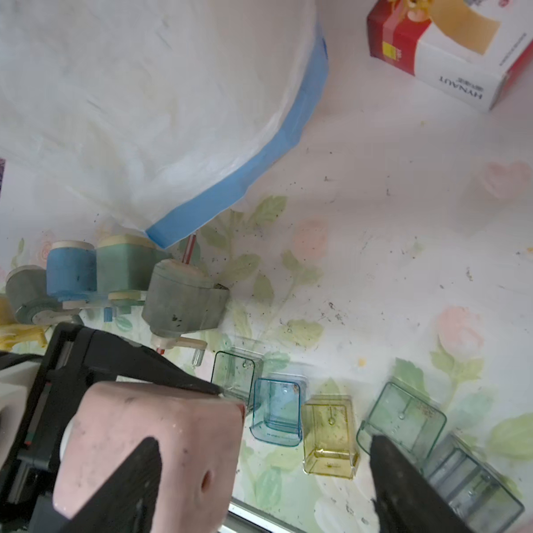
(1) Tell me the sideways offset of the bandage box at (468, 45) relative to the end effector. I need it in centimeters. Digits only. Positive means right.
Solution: 16.4
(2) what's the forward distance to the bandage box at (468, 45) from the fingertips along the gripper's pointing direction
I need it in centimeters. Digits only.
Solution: 23.4
